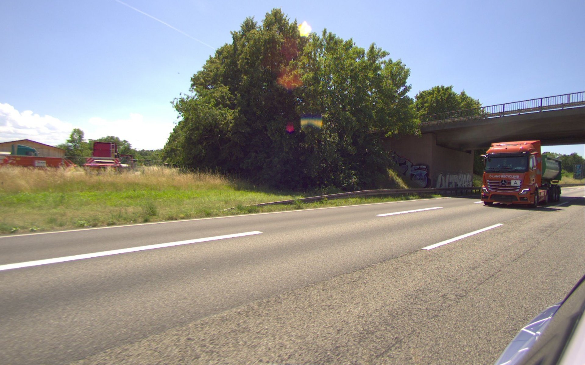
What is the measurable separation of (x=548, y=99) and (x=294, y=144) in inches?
740

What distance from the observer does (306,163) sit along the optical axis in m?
25.5

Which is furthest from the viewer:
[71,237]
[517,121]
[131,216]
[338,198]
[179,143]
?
[179,143]

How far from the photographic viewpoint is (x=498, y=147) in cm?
1767

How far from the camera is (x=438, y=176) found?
101ft

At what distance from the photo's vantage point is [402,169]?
32.8 metres

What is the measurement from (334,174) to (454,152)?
16357 millimetres

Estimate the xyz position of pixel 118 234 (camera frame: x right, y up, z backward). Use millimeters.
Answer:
(-4296, -1356, -7633)

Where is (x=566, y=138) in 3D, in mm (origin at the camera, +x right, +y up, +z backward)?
(25961, 3657, -28271)

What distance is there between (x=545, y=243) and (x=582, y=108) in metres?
20.3

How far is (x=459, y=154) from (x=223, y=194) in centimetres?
2824

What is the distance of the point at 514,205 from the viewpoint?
17.0 meters

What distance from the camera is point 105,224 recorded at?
928 cm

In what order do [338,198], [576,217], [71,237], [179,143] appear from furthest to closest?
[179,143]
[338,198]
[576,217]
[71,237]

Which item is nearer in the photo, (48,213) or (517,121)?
(48,213)

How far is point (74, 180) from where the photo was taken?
16.2 metres

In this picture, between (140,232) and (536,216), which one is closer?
(140,232)

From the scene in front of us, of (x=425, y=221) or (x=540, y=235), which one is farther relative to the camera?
(x=425, y=221)

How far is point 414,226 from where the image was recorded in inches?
369

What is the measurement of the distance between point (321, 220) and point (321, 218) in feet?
2.22

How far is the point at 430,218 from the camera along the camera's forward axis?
432 inches

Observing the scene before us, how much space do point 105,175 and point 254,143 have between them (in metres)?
11.4

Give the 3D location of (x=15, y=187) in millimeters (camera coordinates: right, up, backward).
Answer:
(-12943, -403, -14307)
